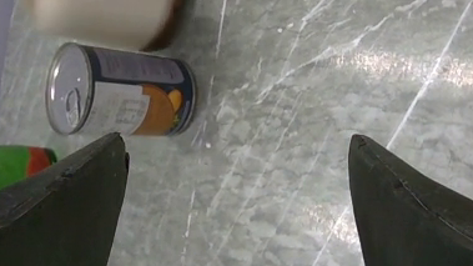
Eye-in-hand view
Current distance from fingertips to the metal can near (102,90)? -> 25.0 centimetres
